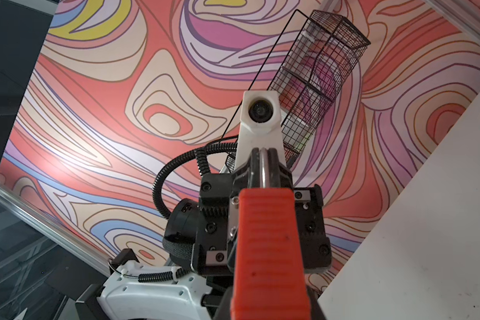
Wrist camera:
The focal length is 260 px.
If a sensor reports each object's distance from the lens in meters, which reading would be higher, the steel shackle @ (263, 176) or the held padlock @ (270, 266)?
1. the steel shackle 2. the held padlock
1. the steel shackle
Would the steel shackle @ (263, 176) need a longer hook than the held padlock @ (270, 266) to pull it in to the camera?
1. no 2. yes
2. yes
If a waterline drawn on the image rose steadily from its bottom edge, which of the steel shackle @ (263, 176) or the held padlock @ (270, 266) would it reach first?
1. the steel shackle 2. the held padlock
2. the held padlock
